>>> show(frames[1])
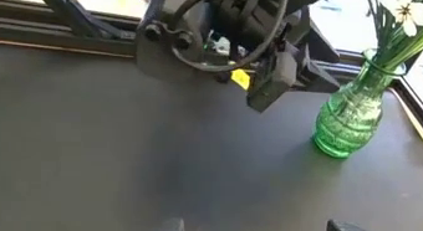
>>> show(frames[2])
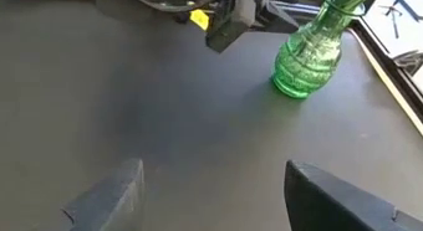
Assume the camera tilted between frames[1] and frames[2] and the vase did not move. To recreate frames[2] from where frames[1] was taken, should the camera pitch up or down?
down

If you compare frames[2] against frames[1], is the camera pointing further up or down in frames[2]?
down

